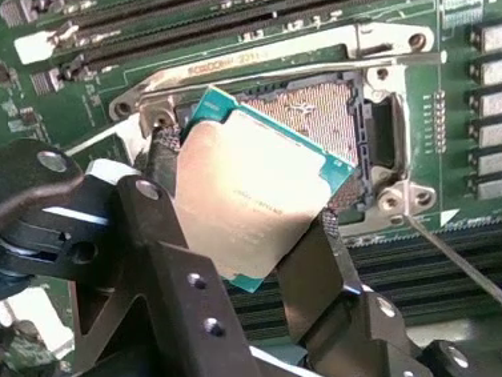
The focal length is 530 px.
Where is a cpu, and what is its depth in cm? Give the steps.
Position in the image: (243, 187)
Opposite edges: (177, 157), (305, 231)
Size in pixels = sqrt((305 - 177)^2 + (231 - 157)^2) = 148 px
Real size ≈ 4.3 cm
Distance = focal length * real size / size in pixels = 530 * 4.3 / 148 = 15.4 cm
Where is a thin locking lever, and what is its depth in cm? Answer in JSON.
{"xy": [481, 280], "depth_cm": 15.8}
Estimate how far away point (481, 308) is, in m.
0.214
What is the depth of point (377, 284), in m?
0.207
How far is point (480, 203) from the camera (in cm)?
18.8
